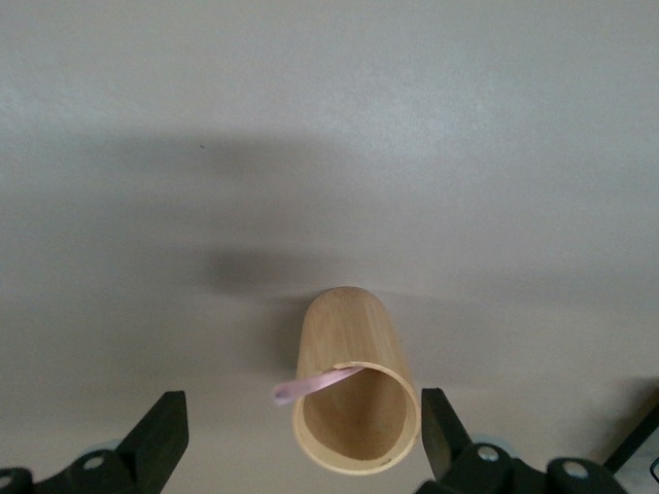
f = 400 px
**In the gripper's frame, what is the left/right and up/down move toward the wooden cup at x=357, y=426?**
right: 3.1 cm, down: 8.7 cm

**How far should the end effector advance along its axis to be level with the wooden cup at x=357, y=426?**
12.1 cm

